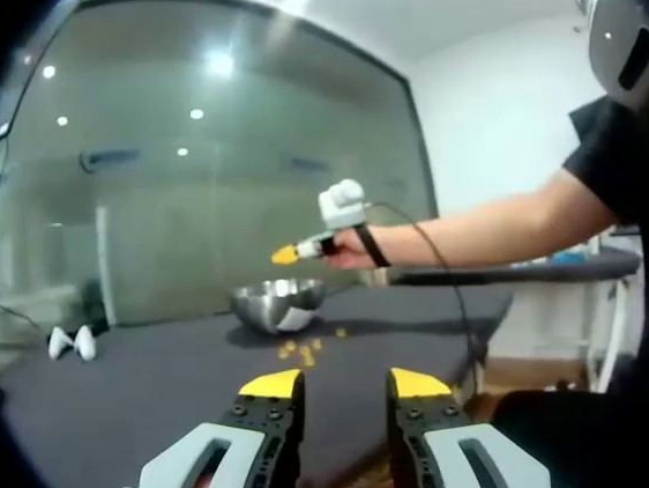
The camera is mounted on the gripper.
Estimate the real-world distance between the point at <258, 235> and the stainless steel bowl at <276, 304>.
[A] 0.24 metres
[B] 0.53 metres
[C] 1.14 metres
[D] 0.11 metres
B
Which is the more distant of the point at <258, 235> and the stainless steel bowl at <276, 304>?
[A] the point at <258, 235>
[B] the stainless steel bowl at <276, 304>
A
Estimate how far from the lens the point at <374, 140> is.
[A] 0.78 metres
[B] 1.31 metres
B
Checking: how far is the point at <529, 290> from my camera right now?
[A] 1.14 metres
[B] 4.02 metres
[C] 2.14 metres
A
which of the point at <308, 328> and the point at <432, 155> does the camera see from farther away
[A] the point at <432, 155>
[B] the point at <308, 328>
A
